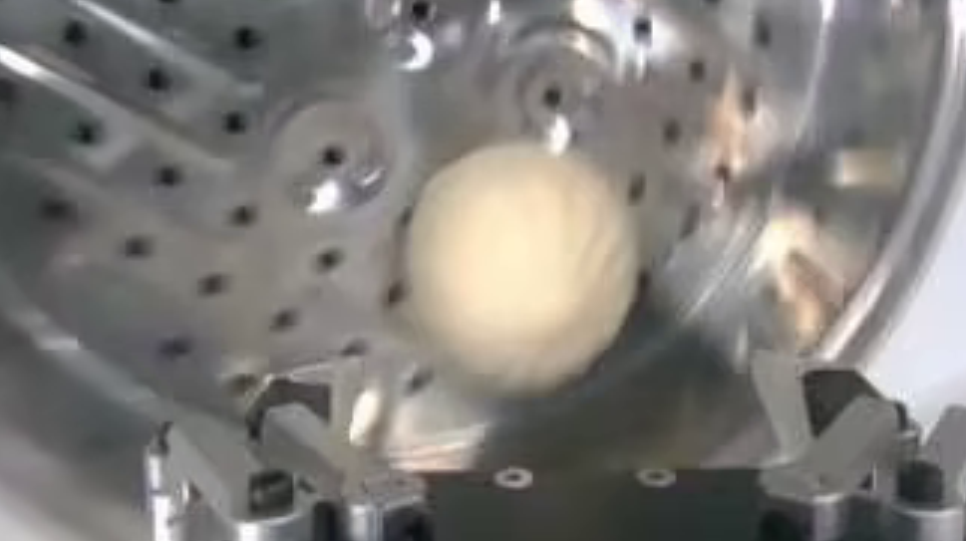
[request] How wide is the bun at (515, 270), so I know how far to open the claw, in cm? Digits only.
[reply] 7
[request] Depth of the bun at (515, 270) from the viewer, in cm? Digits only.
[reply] 28
